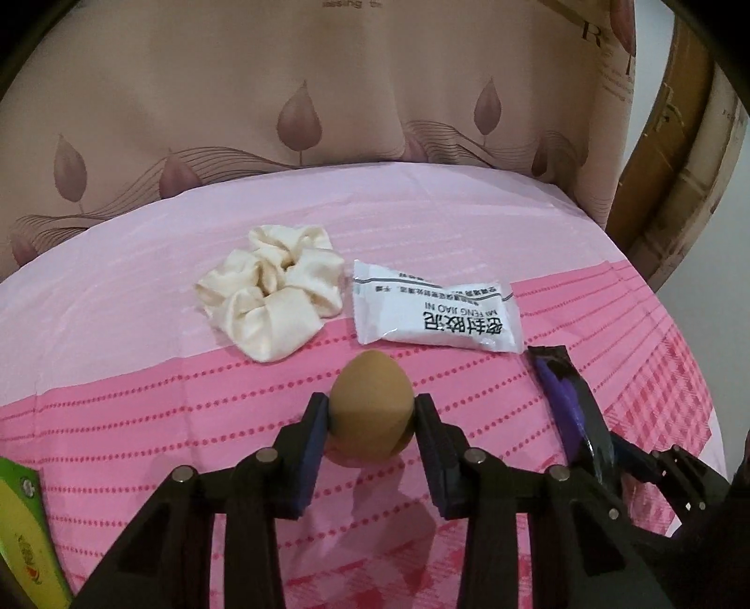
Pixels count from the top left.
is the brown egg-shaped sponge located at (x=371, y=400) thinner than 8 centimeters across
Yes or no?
Yes
